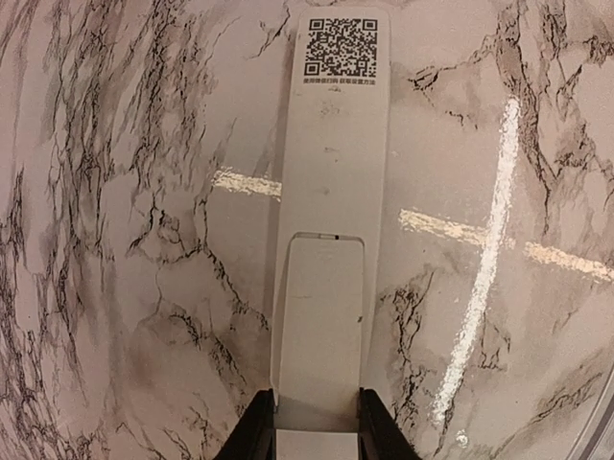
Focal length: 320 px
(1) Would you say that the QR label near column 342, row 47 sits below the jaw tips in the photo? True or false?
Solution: false
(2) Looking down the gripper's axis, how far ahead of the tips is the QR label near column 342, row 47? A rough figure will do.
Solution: around 6 cm
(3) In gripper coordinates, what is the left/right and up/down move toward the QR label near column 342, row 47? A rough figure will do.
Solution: right by 1 cm, up by 11 cm
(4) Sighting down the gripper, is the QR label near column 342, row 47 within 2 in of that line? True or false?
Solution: false
